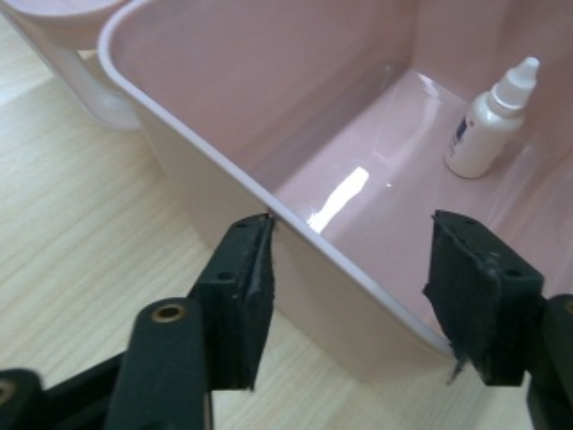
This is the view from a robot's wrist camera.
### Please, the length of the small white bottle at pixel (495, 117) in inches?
Approximately 3.2 inches.

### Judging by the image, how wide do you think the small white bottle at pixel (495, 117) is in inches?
1.2 inches

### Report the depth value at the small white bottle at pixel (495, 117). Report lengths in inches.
About 8.6 inches.

